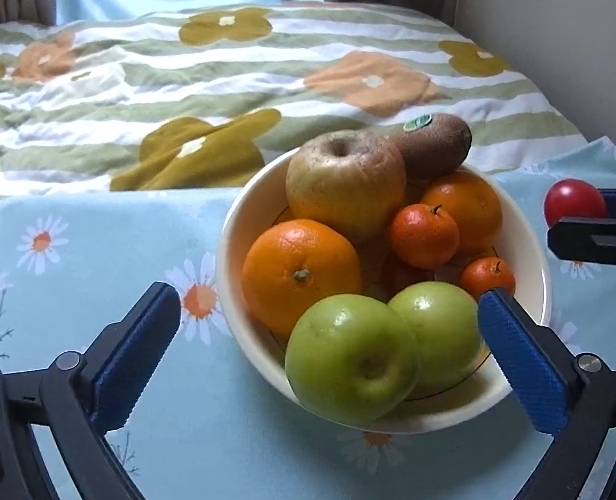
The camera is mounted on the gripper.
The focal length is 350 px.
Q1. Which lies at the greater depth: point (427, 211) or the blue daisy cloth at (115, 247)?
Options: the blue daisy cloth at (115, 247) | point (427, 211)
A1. the blue daisy cloth at (115, 247)

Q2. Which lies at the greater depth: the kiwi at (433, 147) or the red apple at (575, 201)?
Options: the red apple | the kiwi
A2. the kiwi

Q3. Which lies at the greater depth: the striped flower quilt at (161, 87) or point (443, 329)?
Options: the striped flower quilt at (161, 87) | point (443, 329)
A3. the striped flower quilt at (161, 87)

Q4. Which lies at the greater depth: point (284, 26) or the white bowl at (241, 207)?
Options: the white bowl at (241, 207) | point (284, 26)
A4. point (284, 26)

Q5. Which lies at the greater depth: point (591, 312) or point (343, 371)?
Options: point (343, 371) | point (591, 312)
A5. point (591, 312)

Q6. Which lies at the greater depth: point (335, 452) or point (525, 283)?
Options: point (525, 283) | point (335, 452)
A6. point (525, 283)

